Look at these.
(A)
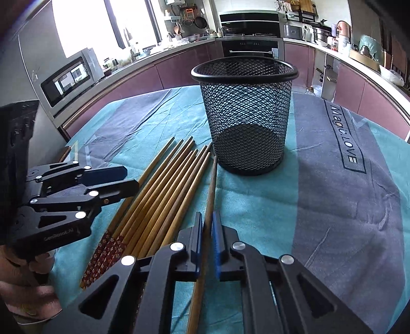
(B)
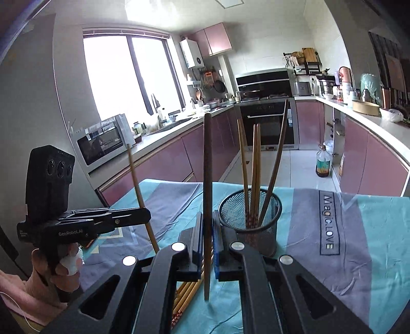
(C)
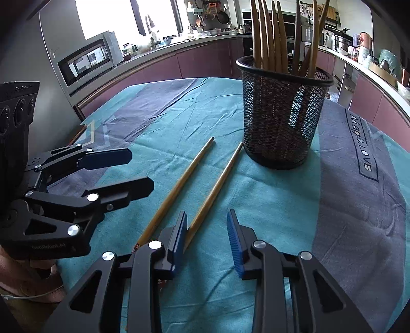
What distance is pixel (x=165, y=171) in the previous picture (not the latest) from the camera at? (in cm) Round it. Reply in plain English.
I'd say 102 centimeters.
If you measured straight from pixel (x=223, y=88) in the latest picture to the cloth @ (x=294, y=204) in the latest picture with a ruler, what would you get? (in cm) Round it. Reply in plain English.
~26 centimeters
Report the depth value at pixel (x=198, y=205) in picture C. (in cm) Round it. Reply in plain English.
The camera is 14 centimeters from pixel (x=198, y=205) in picture C.
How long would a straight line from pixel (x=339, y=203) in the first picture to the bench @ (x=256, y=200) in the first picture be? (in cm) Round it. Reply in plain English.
Around 9 centimeters, point to point.
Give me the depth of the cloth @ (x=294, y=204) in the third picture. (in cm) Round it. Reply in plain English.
12 centimeters or so.
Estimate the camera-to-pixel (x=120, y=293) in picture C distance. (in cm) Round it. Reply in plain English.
I'd estimate 5 centimeters.
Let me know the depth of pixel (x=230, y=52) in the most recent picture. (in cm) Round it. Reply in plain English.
Approximately 153 centimeters.
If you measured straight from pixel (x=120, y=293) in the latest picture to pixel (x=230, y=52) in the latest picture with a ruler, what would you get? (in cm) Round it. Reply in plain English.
Best guess: 223 centimeters.
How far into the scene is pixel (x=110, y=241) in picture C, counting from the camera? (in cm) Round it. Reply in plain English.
13 centimeters.
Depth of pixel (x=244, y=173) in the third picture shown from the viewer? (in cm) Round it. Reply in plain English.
It's about 16 centimeters away.
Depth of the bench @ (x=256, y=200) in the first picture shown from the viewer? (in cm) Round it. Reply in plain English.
The bench @ (x=256, y=200) in the first picture shown sits about 14 centimeters away.
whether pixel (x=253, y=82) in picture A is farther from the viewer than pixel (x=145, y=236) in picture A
No
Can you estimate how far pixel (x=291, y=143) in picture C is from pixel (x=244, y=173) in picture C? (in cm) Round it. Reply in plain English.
Estimated: 6 centimeters.
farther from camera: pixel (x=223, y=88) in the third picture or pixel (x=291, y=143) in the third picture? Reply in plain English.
Pixel (x=223, y=88) in the third picture is further.
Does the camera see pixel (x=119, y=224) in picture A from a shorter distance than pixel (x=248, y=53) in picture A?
Yes
